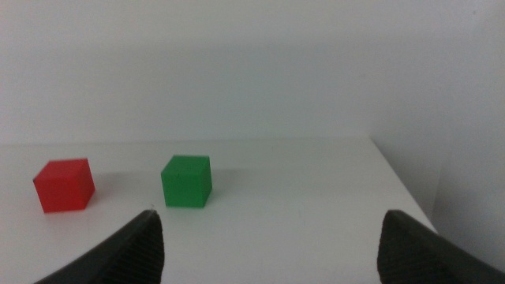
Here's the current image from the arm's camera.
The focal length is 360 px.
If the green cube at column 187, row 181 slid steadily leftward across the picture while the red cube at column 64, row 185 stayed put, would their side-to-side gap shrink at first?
Yes
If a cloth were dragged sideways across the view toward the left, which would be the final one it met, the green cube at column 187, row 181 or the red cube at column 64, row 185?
The red cube
